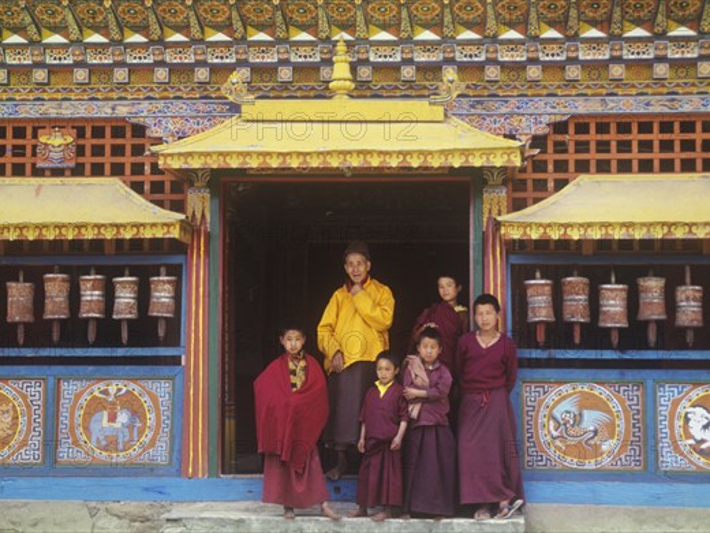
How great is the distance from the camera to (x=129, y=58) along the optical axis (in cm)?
838

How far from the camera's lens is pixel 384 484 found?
731 cm

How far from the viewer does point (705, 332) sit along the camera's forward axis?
8.02m

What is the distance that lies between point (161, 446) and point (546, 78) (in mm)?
4192

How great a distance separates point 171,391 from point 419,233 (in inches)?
175

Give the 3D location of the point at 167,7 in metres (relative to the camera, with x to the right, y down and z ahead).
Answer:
(-1.48, -2.03, 8.17)

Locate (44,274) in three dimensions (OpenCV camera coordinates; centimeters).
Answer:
(-251, 6, 839)

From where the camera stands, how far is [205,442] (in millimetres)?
8042

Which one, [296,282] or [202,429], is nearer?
[202,429]

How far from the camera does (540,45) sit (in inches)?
321

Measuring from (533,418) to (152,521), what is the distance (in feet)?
9.94

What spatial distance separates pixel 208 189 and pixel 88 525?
109 inches

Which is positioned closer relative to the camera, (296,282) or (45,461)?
(45,461)

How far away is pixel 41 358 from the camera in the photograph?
27.0 ft

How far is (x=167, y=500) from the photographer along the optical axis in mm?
7998

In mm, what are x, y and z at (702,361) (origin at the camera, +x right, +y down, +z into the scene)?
(2640, 721, 7855)

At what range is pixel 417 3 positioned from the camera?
801 cm

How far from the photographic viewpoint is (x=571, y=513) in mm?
7747

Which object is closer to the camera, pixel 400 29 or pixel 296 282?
pixel 400 29

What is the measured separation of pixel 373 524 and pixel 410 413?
0.81 meters

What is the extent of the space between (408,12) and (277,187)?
11.4 feet
